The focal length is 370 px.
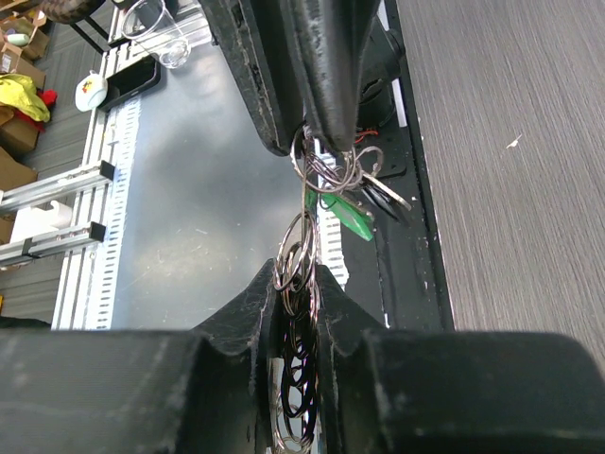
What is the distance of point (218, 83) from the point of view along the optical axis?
0.632 meters

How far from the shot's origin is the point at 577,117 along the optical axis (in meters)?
0.411

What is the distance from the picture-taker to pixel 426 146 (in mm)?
463

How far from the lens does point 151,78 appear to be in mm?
682

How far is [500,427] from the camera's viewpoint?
0.097 ft

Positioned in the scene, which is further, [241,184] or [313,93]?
[241,184]

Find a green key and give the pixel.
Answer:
[347,214]

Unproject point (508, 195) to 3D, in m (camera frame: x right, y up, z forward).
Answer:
(0.228, 0.035, 0.410)

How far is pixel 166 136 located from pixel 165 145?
0.017 meters

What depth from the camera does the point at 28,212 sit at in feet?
2.308

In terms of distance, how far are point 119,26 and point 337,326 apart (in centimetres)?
96.5

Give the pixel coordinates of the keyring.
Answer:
[326, 168]

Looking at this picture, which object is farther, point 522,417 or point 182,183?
point 182,183

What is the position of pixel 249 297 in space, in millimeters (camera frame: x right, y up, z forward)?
(-15, -20, 103)

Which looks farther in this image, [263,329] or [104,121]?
[104,121]

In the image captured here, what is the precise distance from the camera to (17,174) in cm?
202.0

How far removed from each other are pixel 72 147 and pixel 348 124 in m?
2.431

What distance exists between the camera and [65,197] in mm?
681

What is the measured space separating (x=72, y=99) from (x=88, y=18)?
46.96 inches
